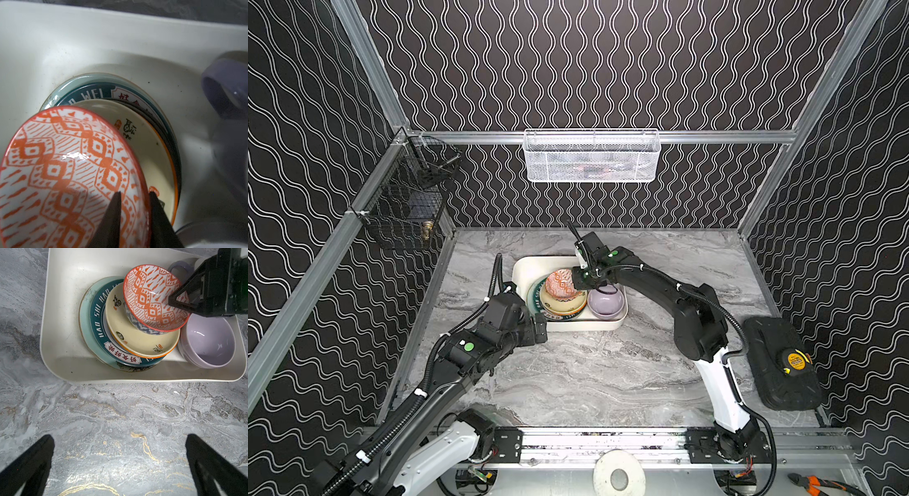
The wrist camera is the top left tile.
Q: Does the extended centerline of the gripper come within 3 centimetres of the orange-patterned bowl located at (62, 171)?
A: No
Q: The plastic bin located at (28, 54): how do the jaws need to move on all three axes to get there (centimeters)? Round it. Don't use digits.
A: Left: fourteen centimetres, up: eight centimetres and forward: fifteen centimetres
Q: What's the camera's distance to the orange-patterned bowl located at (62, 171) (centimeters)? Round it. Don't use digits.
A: Thirteen centimetres
